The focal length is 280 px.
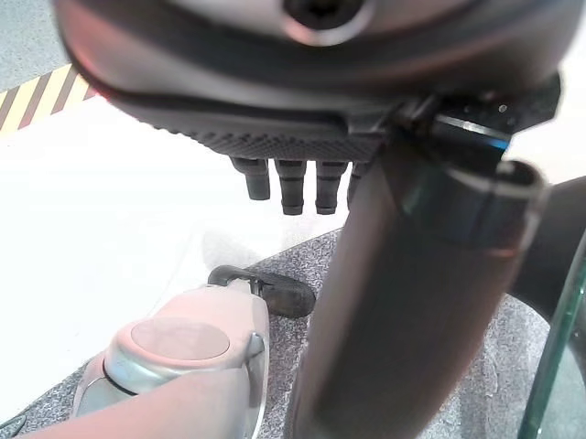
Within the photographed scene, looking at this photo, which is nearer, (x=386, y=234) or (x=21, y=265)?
(x=386, y=234)

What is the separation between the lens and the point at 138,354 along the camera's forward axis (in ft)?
0.564

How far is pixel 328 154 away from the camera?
3.08 inches

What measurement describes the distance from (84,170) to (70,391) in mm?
404

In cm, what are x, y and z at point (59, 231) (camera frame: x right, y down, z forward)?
(-46.0, 0.1, 51.7)

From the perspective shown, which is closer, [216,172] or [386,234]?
[386,234]

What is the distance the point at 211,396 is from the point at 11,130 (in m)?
0.713

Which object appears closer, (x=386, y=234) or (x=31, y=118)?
(x=386, y=234)

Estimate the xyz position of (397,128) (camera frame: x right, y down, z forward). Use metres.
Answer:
(0.020, -0.023, 0.062)

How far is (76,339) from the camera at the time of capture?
19.72 inches

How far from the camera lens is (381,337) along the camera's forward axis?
0.071 metres

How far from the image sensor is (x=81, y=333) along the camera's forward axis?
50.3 centimetres

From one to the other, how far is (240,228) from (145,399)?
0.433m

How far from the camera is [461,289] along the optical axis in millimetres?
61

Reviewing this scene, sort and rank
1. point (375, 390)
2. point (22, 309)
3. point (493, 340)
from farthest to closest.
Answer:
point (493, 340) > point (22, 309) > point (375, 390)

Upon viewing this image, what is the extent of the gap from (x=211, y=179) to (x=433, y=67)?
0.548m

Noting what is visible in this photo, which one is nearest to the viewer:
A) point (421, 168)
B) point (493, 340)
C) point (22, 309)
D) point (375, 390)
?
point (421, 168)

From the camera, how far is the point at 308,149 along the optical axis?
77mm

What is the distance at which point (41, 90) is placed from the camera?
1.814 feet

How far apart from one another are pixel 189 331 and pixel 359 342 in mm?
170

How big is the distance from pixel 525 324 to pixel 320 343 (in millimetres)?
747

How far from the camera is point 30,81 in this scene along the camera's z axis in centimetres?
55.4

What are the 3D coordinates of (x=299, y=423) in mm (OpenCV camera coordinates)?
(-3, 80, 116)
